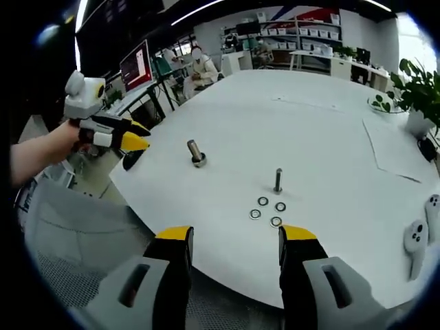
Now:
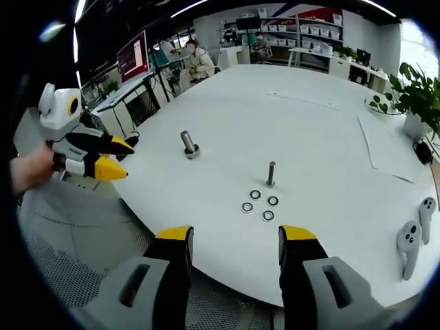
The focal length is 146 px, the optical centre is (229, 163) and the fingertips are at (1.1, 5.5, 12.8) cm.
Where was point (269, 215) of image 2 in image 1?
[276, 221]
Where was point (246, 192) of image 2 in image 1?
[254, 199]
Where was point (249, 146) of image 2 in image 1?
[255, 153]
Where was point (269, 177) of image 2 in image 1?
[276, 183]
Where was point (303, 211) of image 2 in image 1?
[310, 216]
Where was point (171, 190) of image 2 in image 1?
[179, 198]
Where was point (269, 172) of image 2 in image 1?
[276, 179]
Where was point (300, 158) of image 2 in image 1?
[306, 163]
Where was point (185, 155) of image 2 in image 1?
[193, 164]
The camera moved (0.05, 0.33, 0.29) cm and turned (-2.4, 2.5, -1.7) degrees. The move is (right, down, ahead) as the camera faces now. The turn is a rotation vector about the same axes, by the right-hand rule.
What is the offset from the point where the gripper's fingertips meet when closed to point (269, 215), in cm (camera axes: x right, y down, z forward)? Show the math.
Match in image 1: (276, 221)
Lens distortion: small
With the camera's turn undone = (276, 221) rotated by (2.4, -2.5, 1.7) degrees = (267, 215)
Disparity in x = 267 - 269 = -2 px, too small to triangulate
Depth by eye ≈ 22.2 cm
Right of the camera ≈ 6.4 cm
Down from the camera ≈ 8.4 cm
Offset = (right, down, depth) - fingertips = (6.4, 8.4, 22.2) - (1.1, 5.5, 12.8) = (5.3, 2.9, 9.4) cm
Between the fingers? no
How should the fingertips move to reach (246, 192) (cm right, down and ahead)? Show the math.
Match in image 1: (254, 199)
Lens distortion: small
With the camera's turn undone = (254, 199) rotated by (2.4, -2.5, 1.7) degrees = (246, 193)
Disparity in y = 193 - 192 = 1 px, too small to triangulate
Depth by eye ≈ 25.8 cm
Right of the camera = (x - centre x) × depth / focal length = (246 - 229) × 25.8 / 146 = 3.0 cm
Down from the camera = (y - centre y) × depth / focal length = (192 - 163) × 25.8 / 146 = 5.1 cm
Offset = (right, down, depth) - fingertips = (3.0, 5.1, 25.8) - (1.1, 5.5, 12.8) = (1.9, -0.4, 13.0) cm
Between the fingers? no
